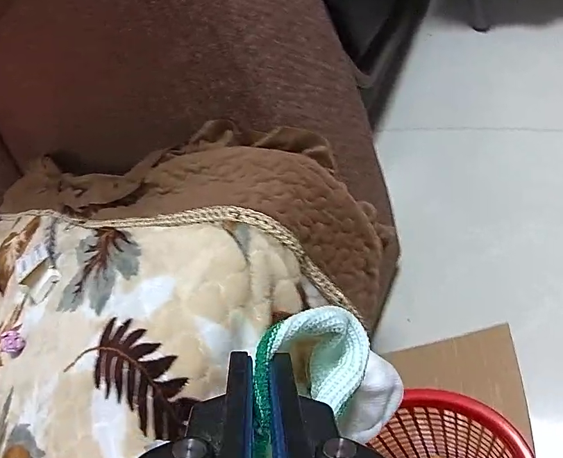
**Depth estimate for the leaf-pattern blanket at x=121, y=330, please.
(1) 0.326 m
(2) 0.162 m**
(1) 0.326 m

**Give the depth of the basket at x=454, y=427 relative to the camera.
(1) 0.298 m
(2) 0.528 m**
(1) 0.298 m

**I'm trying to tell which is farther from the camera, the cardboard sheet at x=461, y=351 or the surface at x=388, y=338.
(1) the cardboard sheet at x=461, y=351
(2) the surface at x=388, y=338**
(2) the surface at x=388, y=338

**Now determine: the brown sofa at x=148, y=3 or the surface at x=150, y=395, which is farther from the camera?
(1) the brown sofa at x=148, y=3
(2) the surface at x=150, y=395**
(1) the brown sofa at x=148, y=3

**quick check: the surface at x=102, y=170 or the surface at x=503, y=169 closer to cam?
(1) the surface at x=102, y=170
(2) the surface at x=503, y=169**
(1) the surface at x=102, y=170

